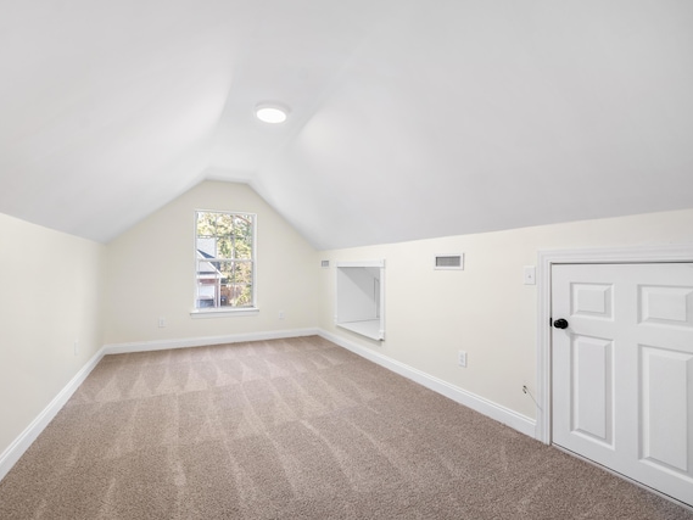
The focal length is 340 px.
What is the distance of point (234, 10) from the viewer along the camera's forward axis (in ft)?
4.64

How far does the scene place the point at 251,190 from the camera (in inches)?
204

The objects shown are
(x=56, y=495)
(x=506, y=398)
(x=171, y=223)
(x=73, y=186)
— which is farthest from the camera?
(x=171, y=223)

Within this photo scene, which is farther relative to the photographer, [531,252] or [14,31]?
[531,252]

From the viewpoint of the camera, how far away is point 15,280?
1.97 m

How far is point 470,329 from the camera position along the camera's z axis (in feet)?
9.23

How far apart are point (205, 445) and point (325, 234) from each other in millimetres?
3091

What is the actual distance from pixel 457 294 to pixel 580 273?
3.20 feet

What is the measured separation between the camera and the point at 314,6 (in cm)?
154

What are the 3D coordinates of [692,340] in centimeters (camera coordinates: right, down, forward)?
(167, 39, 170)

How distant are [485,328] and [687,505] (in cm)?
132

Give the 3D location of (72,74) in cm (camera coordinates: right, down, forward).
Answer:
(-98, -66, 119)

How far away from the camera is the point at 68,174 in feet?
6.24

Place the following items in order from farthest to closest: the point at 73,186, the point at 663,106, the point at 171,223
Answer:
the point at 171,223 > the point at 73,186 > the point at 663,106

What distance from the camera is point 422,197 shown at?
9.13 feet

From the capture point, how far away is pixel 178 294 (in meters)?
4.72

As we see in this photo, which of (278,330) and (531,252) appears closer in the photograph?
(531,252)

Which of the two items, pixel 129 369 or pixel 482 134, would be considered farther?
pixel 129 369

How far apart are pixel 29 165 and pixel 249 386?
243cm

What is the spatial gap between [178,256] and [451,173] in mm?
3904

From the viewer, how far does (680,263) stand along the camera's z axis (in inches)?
68.1

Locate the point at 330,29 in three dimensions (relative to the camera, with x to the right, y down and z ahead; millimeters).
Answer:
(-81, -1153, 1707)

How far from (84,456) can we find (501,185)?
3089mm
